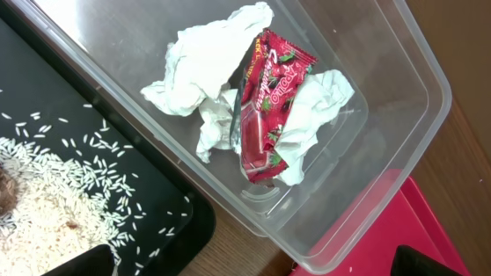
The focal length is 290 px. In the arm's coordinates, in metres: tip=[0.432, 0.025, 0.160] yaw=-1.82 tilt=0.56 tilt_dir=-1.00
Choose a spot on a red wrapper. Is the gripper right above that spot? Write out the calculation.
Red wrapper: pixel (282, 64)
Spot straight below the gripper: (178, 187)
Error right in the image ≈ 0.080 m
Error up in the image ≈ 0.106 m
Image right, in the arm's axes = (cos(yaw), sin(yaw)) = (cos(-1.82), sin(-1.82)) = (-0.247, -0.969)
Image up, in the arm's axes = (-sin(yaw), cos(yaw)) = (0.969, -0.247)
Move = error right · image right + error up · image up = 0.080 · (-0.247, -0.969) + 0.106 · (0.969, -0.247) = (0.083, -0.104) m
Target = tip + move = (0.432, 0.025) + (0.083, -0.104) = (0.515, -0.079) m
Distance to move = √(0.083² + (-0.104)²) = 0.133 m
Lined up (within 0.02 m)? 0.133 ≥ 0.02, so no
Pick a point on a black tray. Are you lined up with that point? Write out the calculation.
Black tray: pixel (47, 89)
Spot straight below the gripper: (178, 187)
Error right in the image ≈ -0.095 m
Error up in the image ≈ 0.078 m
Image right, in the arm's axes = (cos(yaw), sin(yaw)) = (cos(-1.82), sin(-1.82)) = (-0.247, -0.969)
Image up, in the arm's axes = (-sin(yaw), cos(yaw)) = (0.969, -0.247)
Move = error right · image right + error up · image up = -0.095 · (-0.247, -0.969) + 0.078 · (0.969, -0.247) = (0.099, 0.073) m
Target = tip + move = (0.432, 0.025) + (0.099, 0.073) = (0.531, 0.098) m
Distance to move = √(0.099² + 0.073²) = 0.123 m
Lined up (within 0.02 m)? 0.123 ≥ 0.02, so no
